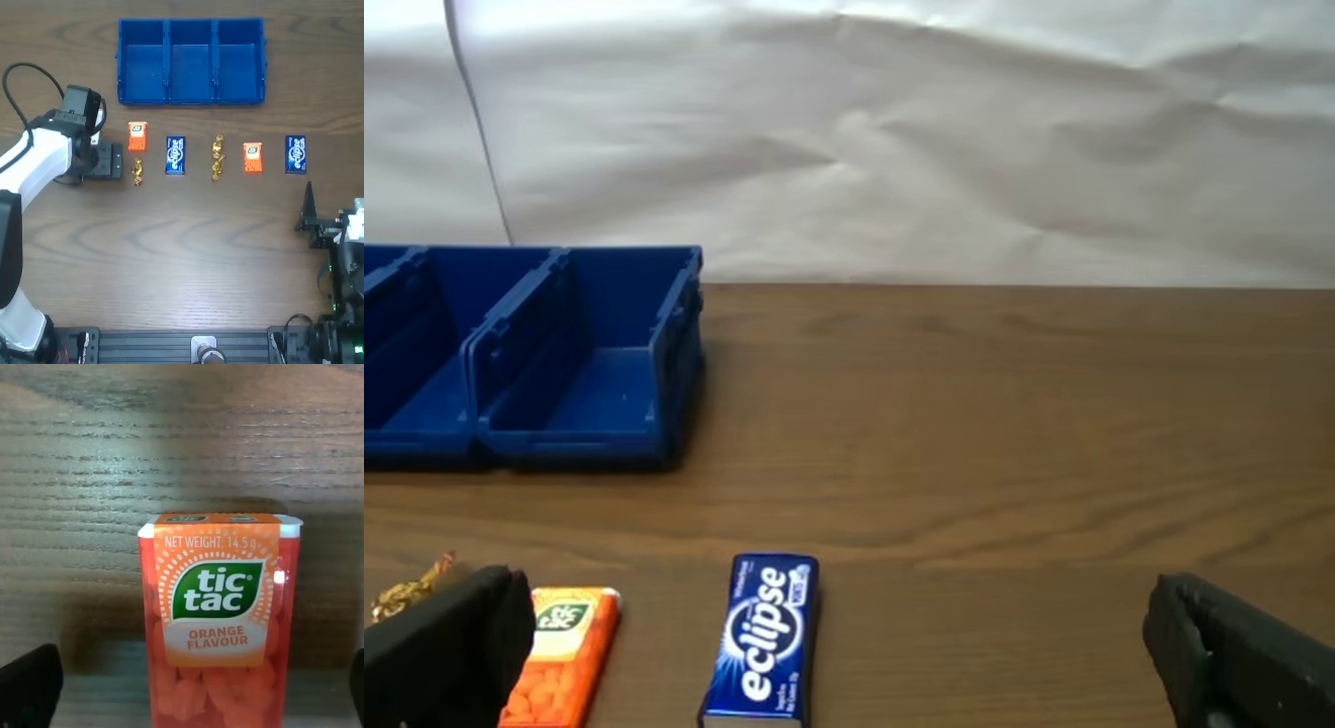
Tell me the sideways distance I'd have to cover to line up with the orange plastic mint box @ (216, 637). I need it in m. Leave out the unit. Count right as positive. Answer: 0.005
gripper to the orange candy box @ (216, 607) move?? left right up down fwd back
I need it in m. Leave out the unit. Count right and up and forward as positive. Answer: (0.004, 0.028, -0.007)
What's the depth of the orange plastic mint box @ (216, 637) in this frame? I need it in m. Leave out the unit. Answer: 0.079
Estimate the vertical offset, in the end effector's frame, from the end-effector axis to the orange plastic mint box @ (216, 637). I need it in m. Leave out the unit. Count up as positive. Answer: 0.020
